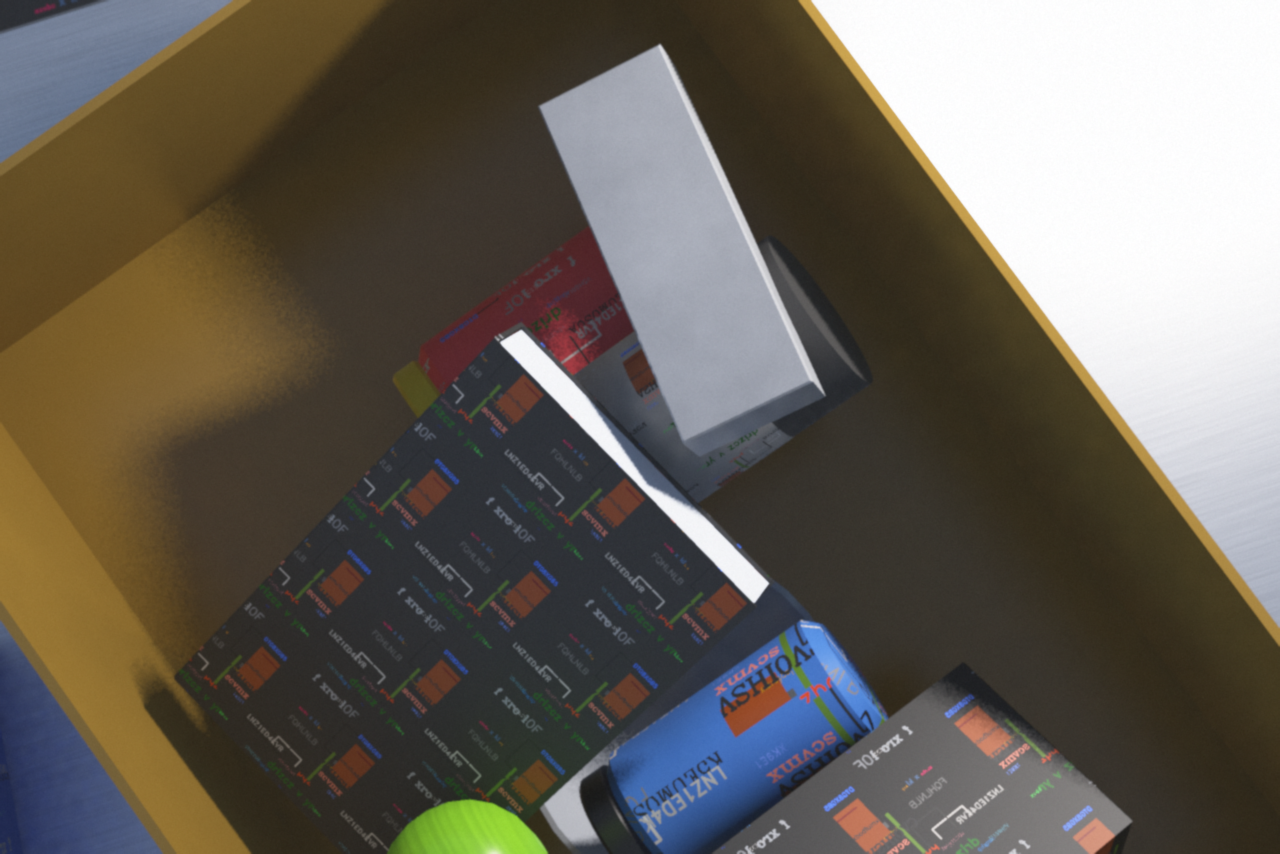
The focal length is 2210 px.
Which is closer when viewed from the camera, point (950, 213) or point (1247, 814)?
point (950, 213)

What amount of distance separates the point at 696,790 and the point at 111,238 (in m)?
0.376

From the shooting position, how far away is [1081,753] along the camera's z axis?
41.98 inches

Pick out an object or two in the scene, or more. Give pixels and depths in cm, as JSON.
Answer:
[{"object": "block", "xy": [680, 252], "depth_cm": 88.5}]

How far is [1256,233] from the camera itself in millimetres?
1092

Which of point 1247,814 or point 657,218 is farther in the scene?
point 1247,814

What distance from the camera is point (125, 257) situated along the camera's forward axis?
107.4 cm

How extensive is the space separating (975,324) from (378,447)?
0.990 feet

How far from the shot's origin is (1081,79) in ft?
3.603

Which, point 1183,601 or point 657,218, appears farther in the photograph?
point 1183,601

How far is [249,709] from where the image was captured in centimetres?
94.1

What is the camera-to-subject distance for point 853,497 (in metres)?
1.077

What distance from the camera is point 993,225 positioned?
1092mm

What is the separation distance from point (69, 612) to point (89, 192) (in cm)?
18.2

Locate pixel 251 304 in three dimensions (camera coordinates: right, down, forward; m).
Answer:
(-0.191, -0.060, 1.084)

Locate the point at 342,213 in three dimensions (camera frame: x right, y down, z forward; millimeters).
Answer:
(-147, -105, 1088)

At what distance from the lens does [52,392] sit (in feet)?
3.544

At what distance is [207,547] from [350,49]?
0.252 metres
